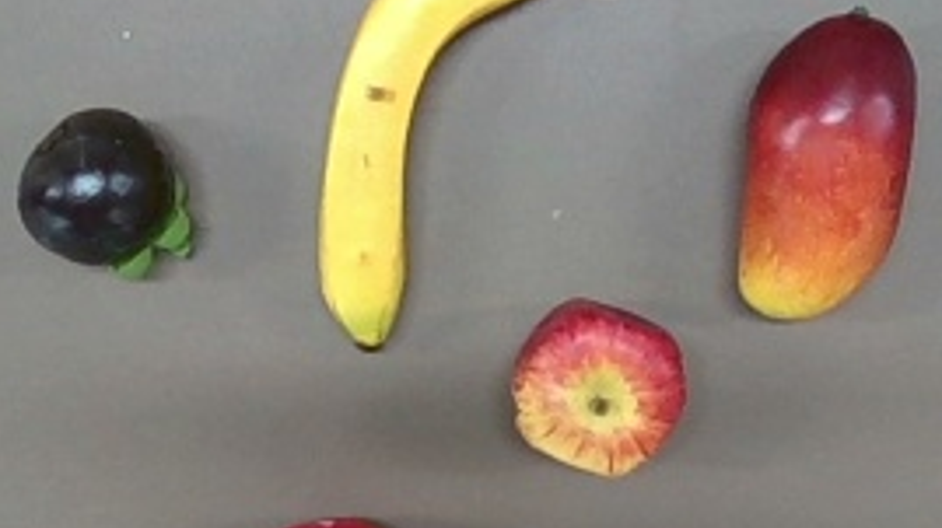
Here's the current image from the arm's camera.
From where this photo was taken, how far away is the apple in centimetres?
=> 51.8
I'm curious how wide the apple is. In centimetres, please.
=> 6.6
Could you work out the distance between the apple near [600, 389] and the banana near [397, 106] in centimetres?
=> 13.5
